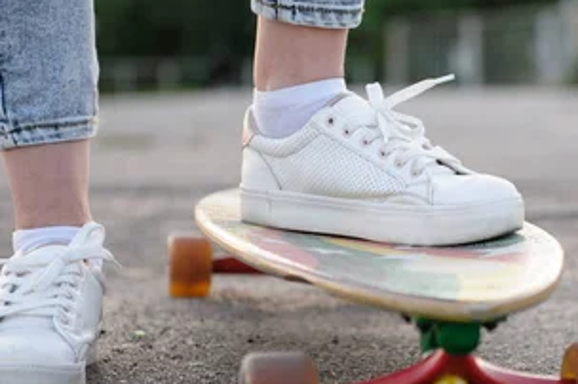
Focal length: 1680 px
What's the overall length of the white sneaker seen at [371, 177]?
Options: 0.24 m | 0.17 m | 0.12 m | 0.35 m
0.24 m
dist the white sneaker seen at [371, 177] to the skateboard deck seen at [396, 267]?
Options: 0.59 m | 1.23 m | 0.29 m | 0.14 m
0.14 m
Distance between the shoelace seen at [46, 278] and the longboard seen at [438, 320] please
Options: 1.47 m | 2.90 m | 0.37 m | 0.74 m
0.37 m
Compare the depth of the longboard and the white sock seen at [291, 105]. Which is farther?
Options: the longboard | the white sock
the white sock
